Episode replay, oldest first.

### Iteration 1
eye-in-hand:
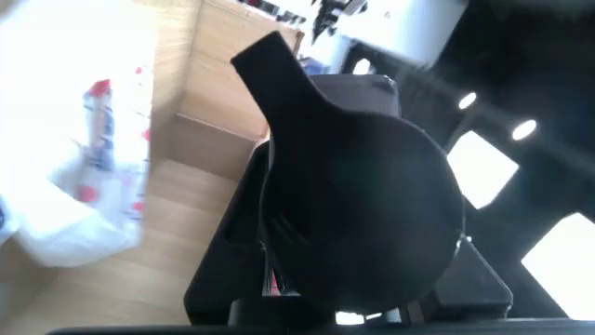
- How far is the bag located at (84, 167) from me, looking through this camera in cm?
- Approximately 44.0cm.

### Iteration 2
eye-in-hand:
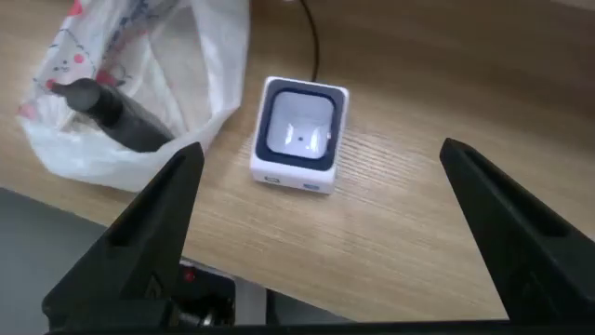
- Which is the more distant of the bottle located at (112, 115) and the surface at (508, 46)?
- The surface at (508, 46) lies farther out.

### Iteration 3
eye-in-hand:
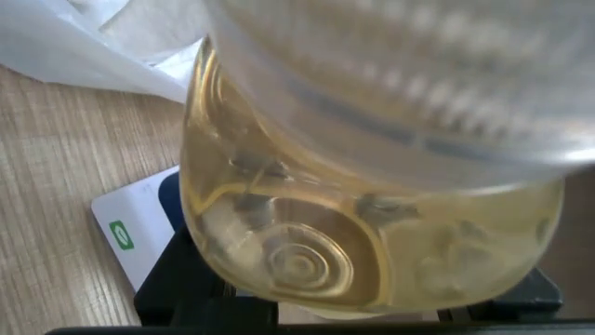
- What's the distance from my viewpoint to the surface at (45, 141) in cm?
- 17.2cm.
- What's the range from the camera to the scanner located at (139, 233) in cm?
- Estimated at 15.8cm.
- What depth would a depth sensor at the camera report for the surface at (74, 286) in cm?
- The surface at (74, 286) sits about 16.8cm away.

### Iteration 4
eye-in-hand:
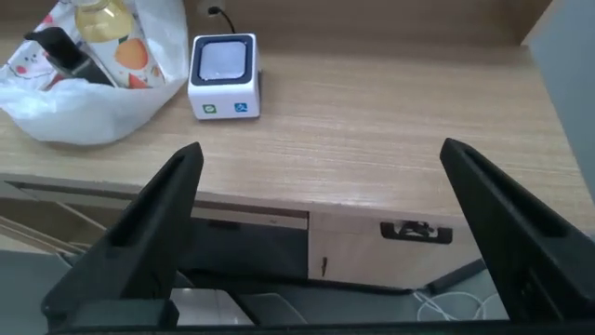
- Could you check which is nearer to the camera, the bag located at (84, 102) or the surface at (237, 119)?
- The bag located at (84, 102) is nearer.
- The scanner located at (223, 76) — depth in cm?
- Roughly 41.8cm.
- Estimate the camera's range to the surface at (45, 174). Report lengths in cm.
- About 40.9cm from the camera.
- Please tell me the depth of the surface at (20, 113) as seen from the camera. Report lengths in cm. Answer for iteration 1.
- 29.3cm from the camera.
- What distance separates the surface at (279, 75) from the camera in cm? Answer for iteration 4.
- Roughly 50.1cm.
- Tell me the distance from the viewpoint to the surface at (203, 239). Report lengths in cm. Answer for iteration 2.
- I'd say 35.7cm.
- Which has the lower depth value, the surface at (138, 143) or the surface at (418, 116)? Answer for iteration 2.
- It's the surface at (138, 143).
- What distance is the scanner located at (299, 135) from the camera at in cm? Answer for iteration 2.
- It's about 31.8cm away.
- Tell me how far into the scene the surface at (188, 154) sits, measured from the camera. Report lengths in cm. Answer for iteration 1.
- Close to 85.6cm.
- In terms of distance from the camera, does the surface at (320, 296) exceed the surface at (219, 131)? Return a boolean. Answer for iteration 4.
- true
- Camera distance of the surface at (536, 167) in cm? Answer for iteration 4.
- About 41.5cm.
